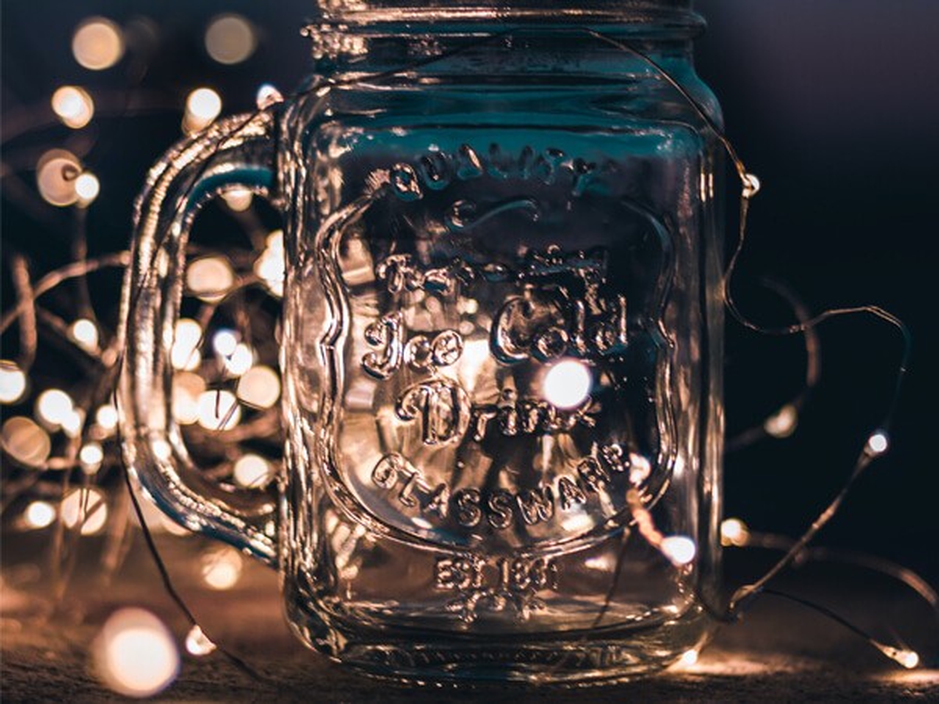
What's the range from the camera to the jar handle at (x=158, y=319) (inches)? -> 15.1
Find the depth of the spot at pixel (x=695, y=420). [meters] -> 0.377
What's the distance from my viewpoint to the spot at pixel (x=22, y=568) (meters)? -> 0.446
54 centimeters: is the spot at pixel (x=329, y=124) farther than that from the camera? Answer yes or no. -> no
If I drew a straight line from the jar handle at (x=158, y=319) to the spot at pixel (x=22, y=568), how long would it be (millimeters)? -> 91
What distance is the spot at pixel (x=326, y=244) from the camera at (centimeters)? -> 37.3
